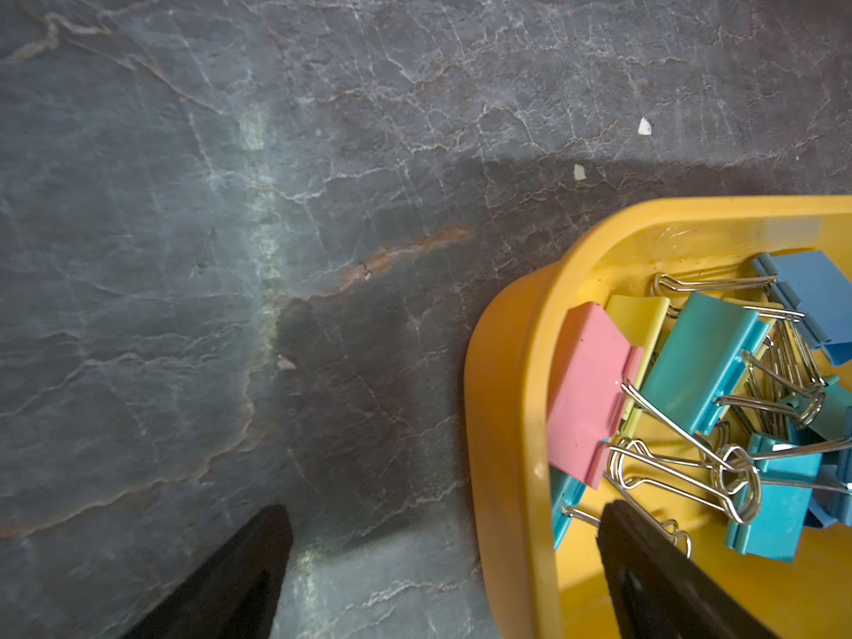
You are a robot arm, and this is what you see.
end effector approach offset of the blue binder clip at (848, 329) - 8 cm
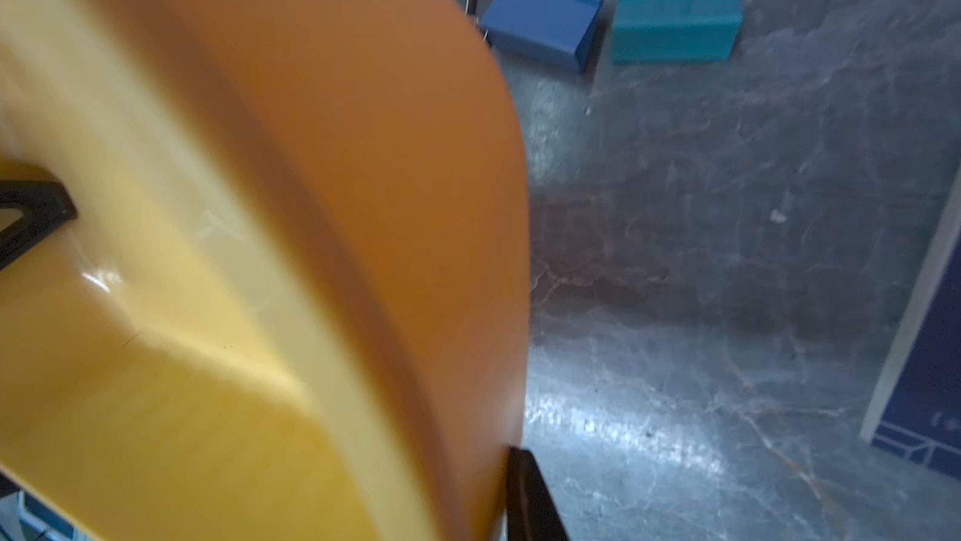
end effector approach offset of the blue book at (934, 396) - 5 cm
